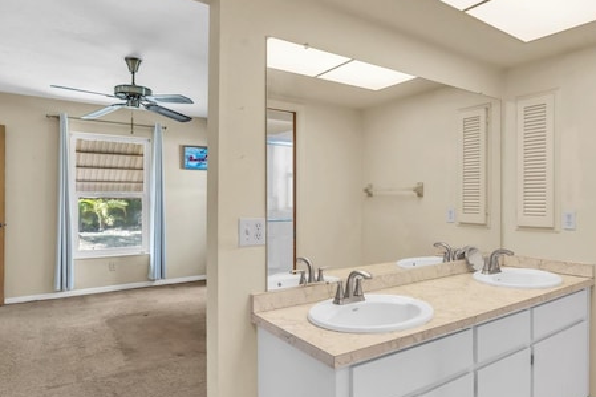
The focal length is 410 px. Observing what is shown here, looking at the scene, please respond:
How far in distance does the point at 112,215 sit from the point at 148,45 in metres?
3.26

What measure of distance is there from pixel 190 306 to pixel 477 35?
4.17 m

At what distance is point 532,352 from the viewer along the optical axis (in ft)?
6.14

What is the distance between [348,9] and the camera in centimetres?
196

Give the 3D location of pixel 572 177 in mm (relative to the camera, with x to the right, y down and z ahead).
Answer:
(1699, -132, 2356)

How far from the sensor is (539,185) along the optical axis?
252 cm

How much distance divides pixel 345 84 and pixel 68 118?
4.52 m

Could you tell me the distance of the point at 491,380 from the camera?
167cm

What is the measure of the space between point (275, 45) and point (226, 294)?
1.07 metres

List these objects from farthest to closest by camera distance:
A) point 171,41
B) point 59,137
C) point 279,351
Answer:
point 59,137 > point 171,41 > point 279,351

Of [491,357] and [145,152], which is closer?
[491,357]

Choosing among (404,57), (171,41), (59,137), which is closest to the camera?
(404,57)

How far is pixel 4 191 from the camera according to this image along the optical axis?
16.7ft

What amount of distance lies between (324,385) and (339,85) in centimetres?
147

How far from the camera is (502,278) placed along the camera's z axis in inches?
97.2

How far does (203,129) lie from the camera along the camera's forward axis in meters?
6.51

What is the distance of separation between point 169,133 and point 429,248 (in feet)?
15.6

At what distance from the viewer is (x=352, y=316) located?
1.76 m

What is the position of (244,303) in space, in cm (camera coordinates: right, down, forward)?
(-21, 43, 170)

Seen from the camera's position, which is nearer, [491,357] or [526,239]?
[491,357]

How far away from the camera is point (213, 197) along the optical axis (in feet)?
5.52

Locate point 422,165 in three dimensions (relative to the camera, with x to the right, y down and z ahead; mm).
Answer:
(768, -202, 2426)
